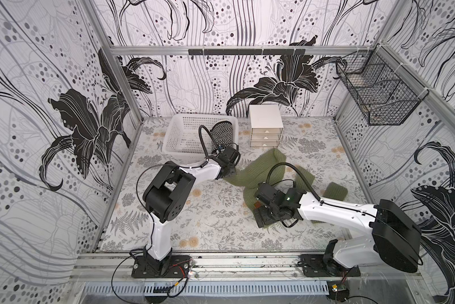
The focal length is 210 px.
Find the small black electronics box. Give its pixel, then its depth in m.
(337, 290), 0.728 m
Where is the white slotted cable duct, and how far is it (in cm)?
(217, 289), 71.5 cm
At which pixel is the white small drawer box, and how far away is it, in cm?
(266, 122), 102.0 cm
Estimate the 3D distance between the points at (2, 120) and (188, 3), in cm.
68.6
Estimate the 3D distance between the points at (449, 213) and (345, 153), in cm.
47.1
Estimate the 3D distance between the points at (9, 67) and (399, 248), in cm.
97.7
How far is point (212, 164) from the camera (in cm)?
68.1
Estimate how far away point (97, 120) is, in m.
0.883
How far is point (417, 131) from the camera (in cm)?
75.2
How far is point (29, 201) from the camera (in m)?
0.587
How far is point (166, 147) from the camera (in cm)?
100.1
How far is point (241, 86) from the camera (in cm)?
112.5
